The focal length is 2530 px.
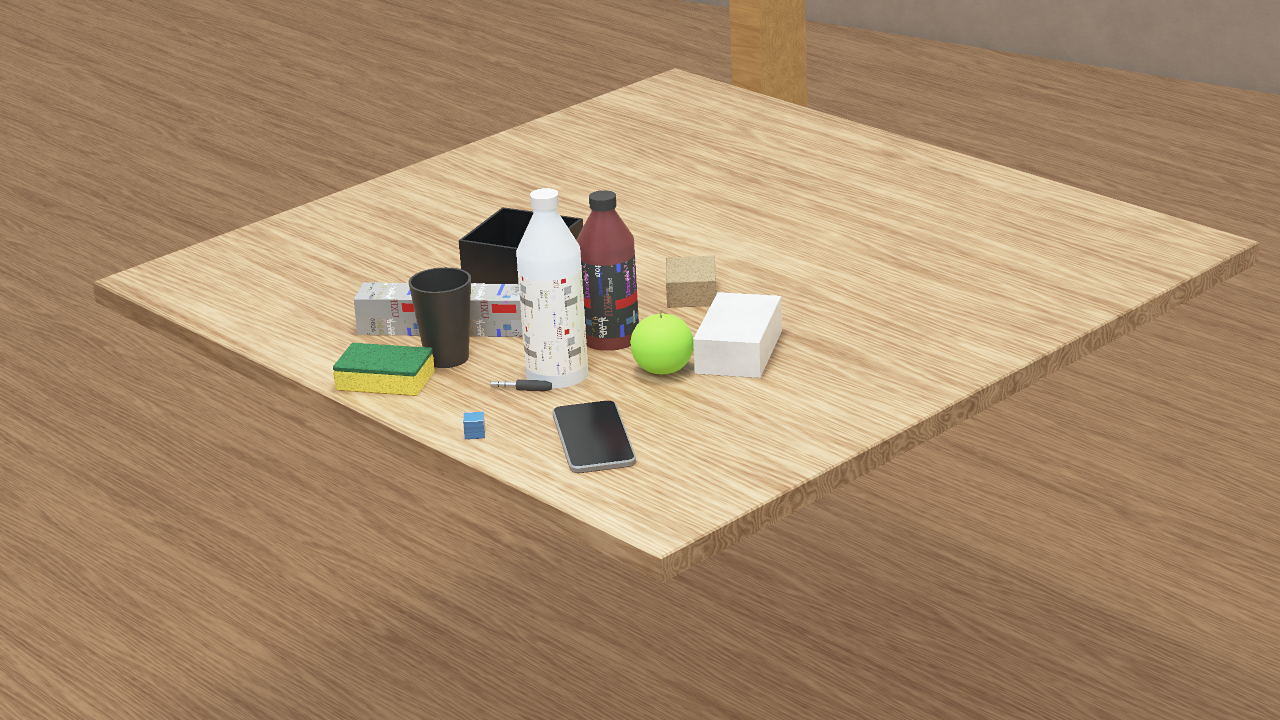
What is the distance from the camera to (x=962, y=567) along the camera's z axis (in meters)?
4.11

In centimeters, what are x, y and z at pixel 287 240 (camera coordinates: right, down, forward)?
(-44.2, -15.0, 316.4)

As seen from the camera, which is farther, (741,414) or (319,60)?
(319,60)

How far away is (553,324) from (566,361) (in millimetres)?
47

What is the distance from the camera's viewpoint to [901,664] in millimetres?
3856

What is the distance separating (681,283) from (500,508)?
152.0 cm

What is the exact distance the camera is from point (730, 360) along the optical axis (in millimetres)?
2745

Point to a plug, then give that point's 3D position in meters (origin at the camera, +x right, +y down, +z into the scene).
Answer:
[524, 385], at (-0.125, 0.028, 2.741)

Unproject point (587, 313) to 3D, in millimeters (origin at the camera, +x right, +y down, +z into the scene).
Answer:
(-59, -52, 2820)

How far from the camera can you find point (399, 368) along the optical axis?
9.004ft

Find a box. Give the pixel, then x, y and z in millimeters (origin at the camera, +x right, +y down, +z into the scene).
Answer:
(738, 335), at (107, -27, 2745)

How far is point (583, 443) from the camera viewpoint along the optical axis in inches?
102.83

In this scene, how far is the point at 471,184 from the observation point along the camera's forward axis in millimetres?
3303

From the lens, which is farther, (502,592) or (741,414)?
(502,592)

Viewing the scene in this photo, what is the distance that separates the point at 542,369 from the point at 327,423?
2005 mm

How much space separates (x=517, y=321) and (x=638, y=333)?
0.600 feet

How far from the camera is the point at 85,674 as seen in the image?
12.953 ft

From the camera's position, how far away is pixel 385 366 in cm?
275.1
